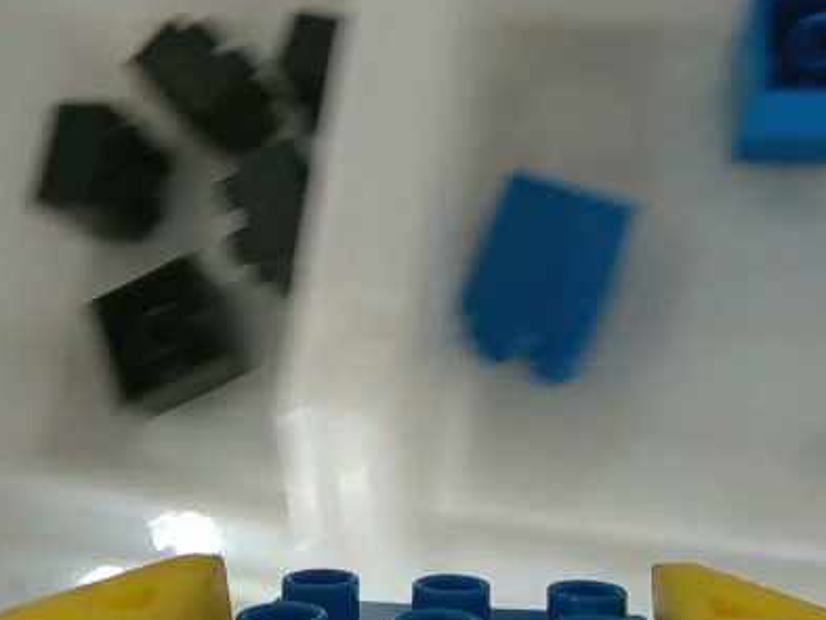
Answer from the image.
Prompt: To get the blue lego located at (822, 70) to the blue brick located at (543, 276), which way does it have to go in the frame: down or up?
Response: down

Prompt: In comparison with the blue brick located at (543, 276), is the blue lego located at (822, 70) positioned left or right in the photo?
Response: right

Prompt: Is the blue brick located at (543, 276) too wide to go between the gripper's fingers at their full opening of 5 cm?
Response: no

